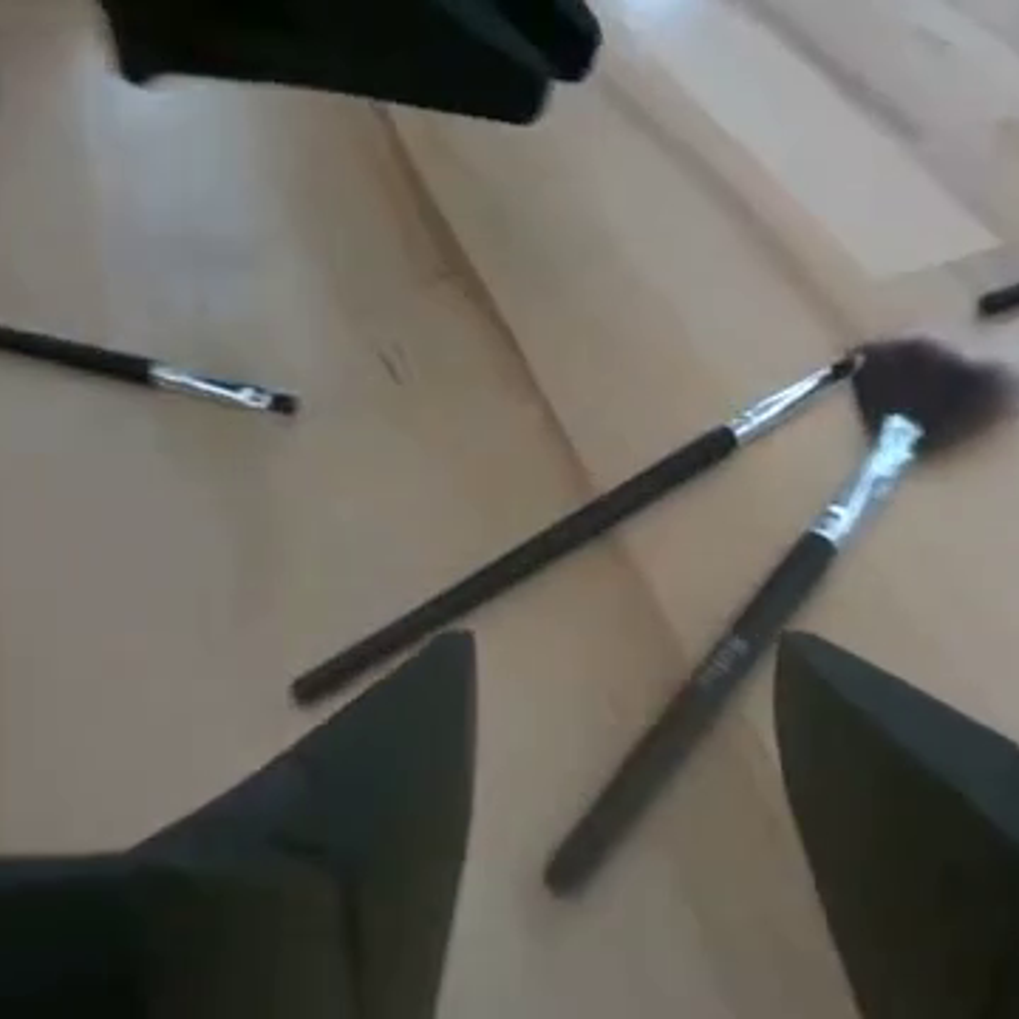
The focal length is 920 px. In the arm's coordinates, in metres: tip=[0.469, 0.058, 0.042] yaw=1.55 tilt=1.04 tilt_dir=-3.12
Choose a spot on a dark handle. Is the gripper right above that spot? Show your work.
Dark handle: pixel (652, 762)
Where the gripper would land: (628, 832)
Gap right in the image ≈ 0.005 m
Gap up in the image ≈ 0.012 m
Image right, in the arm's axes = (cos(yaw), sin(yaw)) = (cos(1.55), sin(1.55)) = (0.021, 1.000)
Image up, in the arm's axes = (-sin(yaw), cos(yaw)) = (-1.000, 0.021)
Move = gap right · image right + gap up · image up = 0.005 · (0.021, 1.000) + 0.012 · (-1.000, 0.021) = (-0.012, 0.005) m
Target = tip + move = (0.469, 0.058) + (-0.012, 0.005) = (0.457, 0.063) m
Distance to move = √((-0.012)² + 0.005²) = 0.013 m
Lined up (within 0.02 m)? 0.013 < 0.02, so yes
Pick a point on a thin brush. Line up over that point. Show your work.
Thin brush: pixel (709, 451)
Where the gripper would land: (628, 832)
Gap right in the image ≈ 0.021 m
Gap up in the image ≈ 0.081 m
Image right, in the arm's axes = (cos(yaw), sin(yaw)) = (cos(1.55), sin(1.55)) = (0.021, 1.000)
Image up, in the arm's axes = (-sin(yaw), cos(yaw)) = (-1.000, 0.021)
Move = gap right · image right + gap up · image up = 0.021 · (0.021, 1.000) + 0.081 · (-1.000, 0.021) = (-0.081, 0.023) m
Target = tip + move = (0.469, 0.058) + (-0.081, 0.023) = (0.388, 0.081) m
Distance to move = √((-0.081)² + 0.023²) = 0.084 m
Lined up to begin with (within 0.02 m)? 0.084 ≥ 0.02, so no
